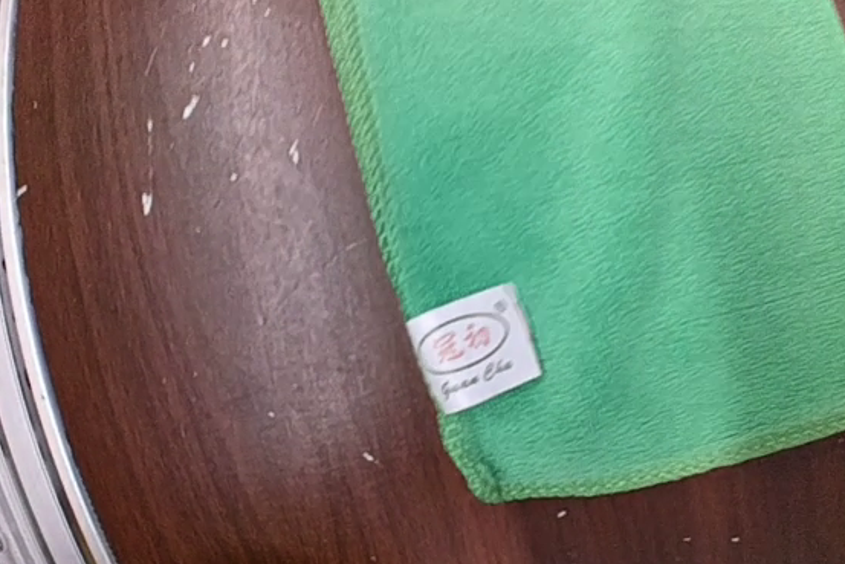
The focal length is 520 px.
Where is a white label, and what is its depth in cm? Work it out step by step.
Location: (474, 347)
Edges: (422, 369), (529, 329)
Span in the image = √((529 − 422)² + (369 − 329)²) = 114 px
Physical span ≈ 2.9 cm
Depth = focal length × physical span ÷ span in the image = 520 × 2.9 ÷ 114 = 13.2 cm
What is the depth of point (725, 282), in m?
0.133
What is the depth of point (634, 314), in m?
0.134
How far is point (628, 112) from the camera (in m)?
0.129
